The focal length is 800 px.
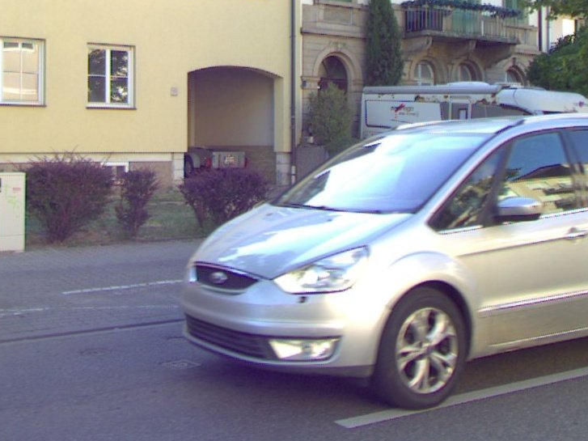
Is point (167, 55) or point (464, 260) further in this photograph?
point (167, 55)

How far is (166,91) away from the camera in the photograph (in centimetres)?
2003

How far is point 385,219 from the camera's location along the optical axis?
516 centimetres

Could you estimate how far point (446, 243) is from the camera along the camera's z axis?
500 centimetres

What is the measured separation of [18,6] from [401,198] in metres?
14.4

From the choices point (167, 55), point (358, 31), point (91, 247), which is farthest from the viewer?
point (358, 31)

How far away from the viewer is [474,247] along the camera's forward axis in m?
5.10

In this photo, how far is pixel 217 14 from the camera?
20.8 metres

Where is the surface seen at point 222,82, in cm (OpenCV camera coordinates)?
(-231, -421, 2514)

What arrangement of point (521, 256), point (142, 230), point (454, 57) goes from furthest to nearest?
point (454, 57) → point (142, 230) → point (521, 256)

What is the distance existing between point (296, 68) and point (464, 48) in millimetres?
6316

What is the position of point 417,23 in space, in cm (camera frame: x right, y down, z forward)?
(355, -549, 2336)

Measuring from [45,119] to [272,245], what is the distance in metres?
14.1

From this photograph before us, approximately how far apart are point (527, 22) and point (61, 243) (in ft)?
74.1

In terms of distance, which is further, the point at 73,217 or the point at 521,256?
the point at 73,217

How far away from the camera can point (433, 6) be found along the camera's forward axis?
81.4 ft

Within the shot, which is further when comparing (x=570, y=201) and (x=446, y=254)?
(x=570, y=201)

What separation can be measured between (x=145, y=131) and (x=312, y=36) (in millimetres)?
6121

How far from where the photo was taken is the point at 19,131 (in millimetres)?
17647

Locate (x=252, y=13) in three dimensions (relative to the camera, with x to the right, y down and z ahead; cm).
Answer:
(-112, -544, 2147)

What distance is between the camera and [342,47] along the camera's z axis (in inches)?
934

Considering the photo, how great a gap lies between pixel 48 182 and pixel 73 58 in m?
8.23

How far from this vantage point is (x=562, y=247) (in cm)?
556
